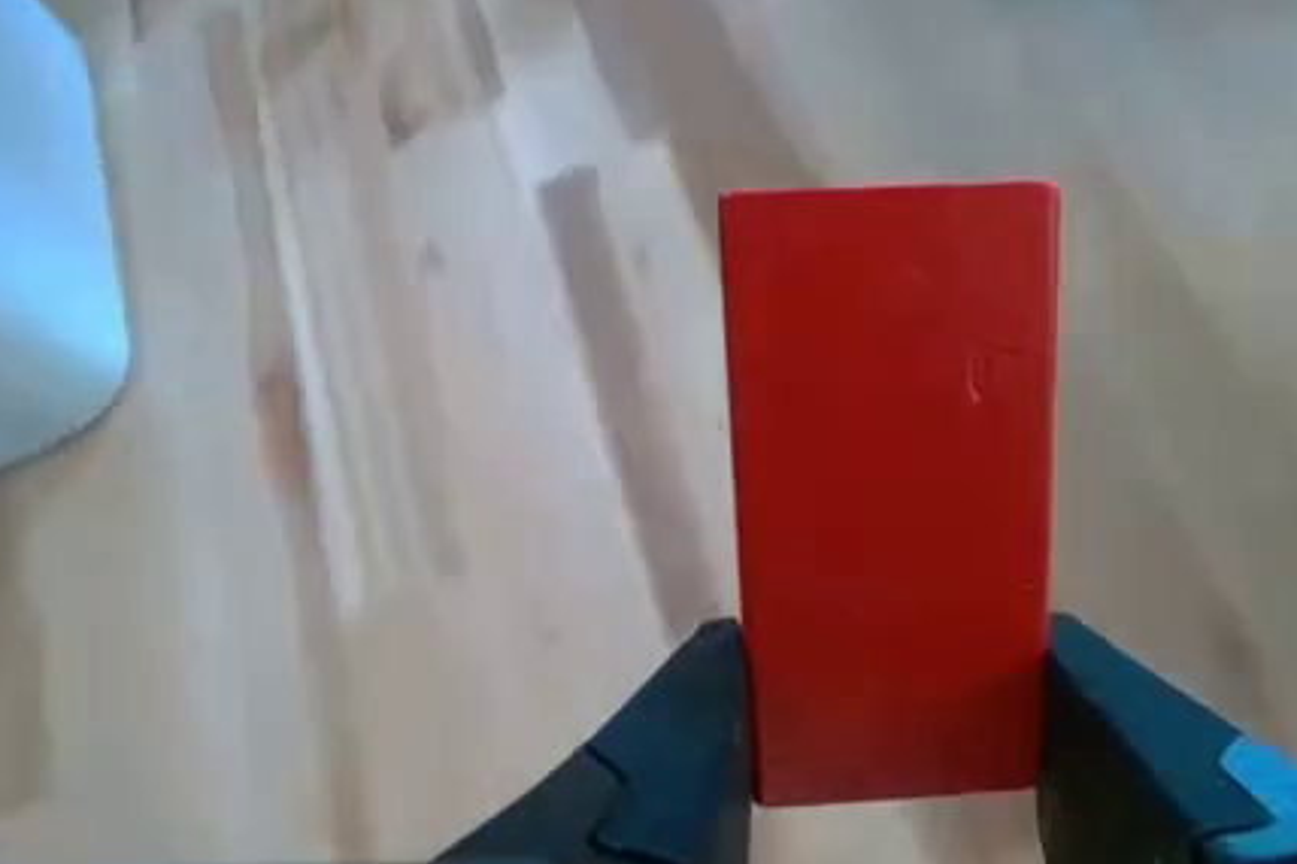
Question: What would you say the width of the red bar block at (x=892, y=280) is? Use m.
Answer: 0.029 m

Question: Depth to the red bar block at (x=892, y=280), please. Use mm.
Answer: 86 mm

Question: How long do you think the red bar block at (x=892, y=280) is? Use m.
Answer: 0.059 m

